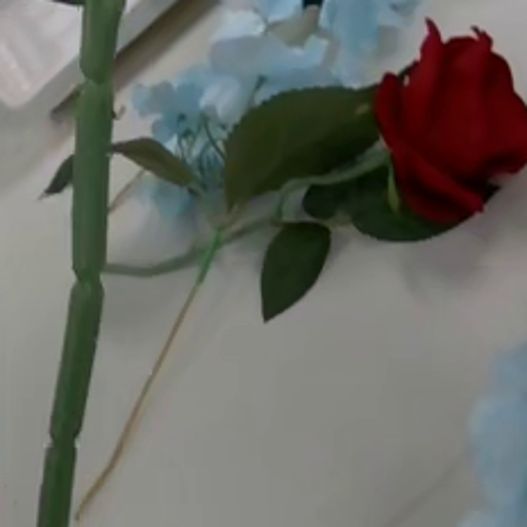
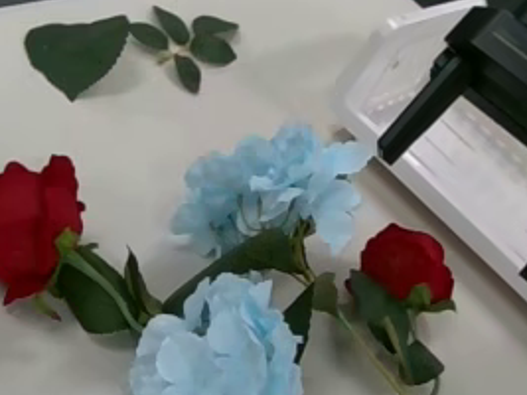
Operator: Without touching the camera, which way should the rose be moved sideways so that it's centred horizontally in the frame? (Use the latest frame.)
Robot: Right
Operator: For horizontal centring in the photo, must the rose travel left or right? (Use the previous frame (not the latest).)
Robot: Left
